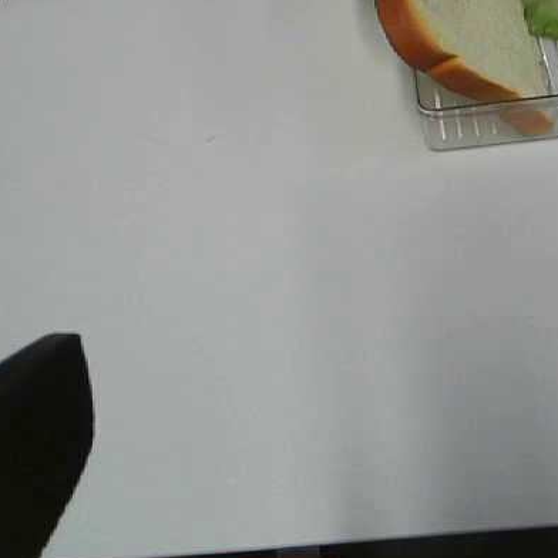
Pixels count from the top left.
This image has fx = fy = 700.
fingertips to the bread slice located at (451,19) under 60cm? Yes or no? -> Yes
